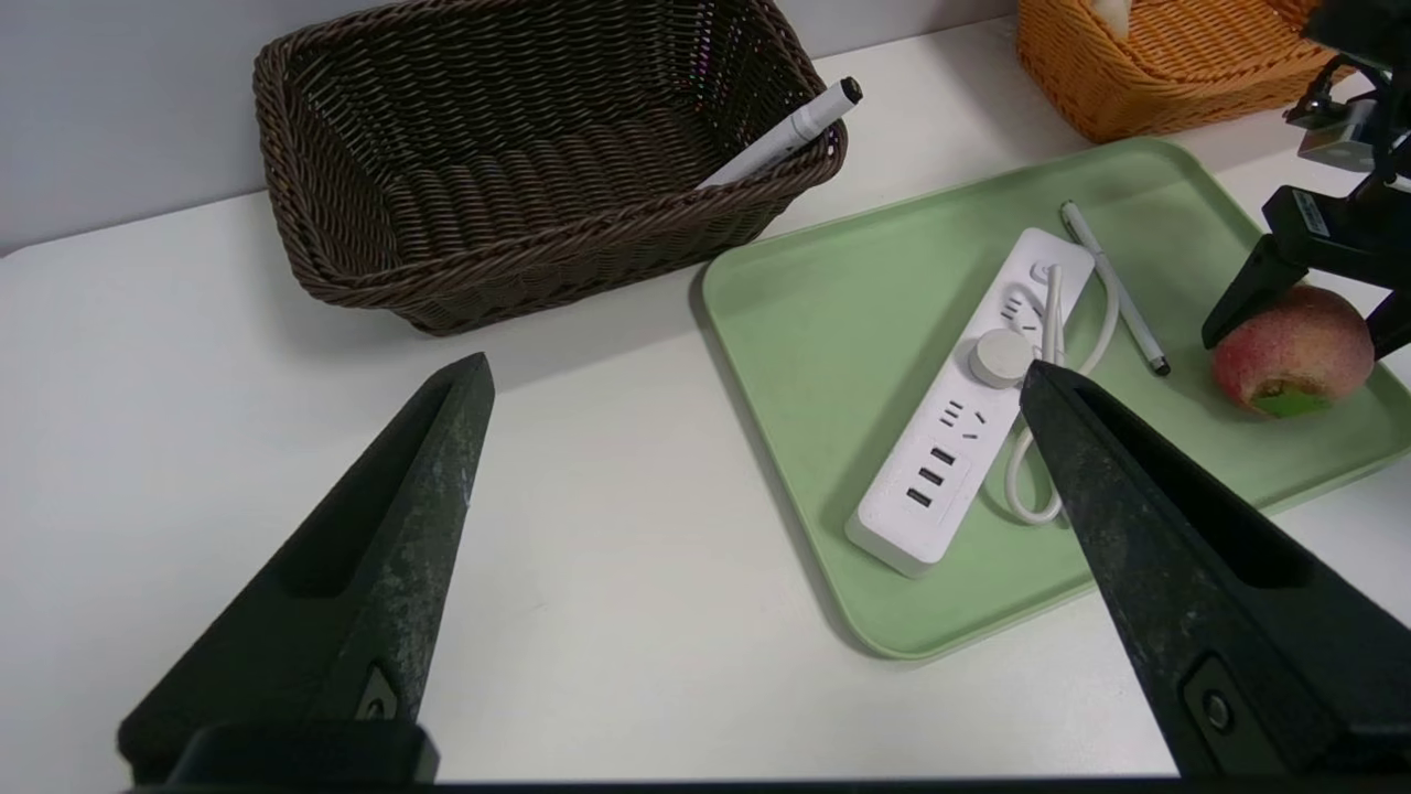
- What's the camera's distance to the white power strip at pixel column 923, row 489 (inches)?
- That's 14.5 in.
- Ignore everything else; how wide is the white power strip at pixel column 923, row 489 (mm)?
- I'd say 48 mm.
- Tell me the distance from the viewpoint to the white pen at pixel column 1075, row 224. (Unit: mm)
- Depth: 483 mm.
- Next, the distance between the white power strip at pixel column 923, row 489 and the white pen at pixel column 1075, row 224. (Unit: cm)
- Approximately 24.6 cm.
